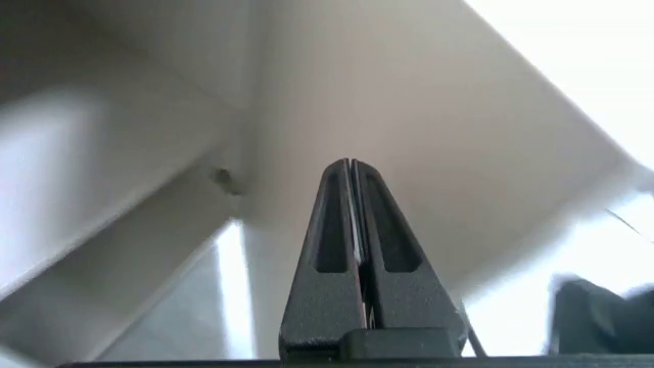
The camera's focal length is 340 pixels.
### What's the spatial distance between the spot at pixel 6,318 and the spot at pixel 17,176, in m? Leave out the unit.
0.292

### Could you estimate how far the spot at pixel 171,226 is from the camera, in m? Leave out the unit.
0.681

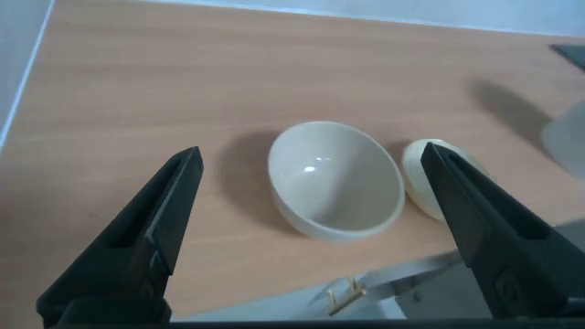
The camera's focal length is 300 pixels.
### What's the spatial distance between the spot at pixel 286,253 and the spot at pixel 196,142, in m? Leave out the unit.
0.173

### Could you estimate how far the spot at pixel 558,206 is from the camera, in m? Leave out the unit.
0.444

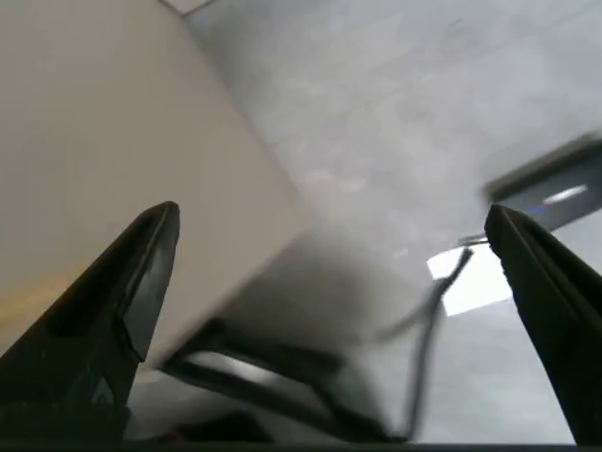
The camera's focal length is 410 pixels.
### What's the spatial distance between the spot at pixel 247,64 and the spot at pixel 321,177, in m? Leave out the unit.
0.243

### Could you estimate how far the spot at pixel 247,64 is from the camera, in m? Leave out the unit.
0.741

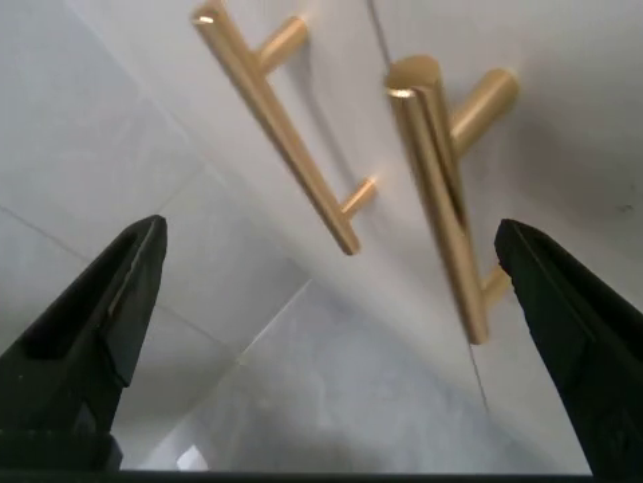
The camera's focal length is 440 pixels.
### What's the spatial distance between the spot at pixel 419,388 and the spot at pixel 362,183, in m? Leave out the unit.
0.586

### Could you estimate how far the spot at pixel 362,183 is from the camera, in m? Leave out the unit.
0.254

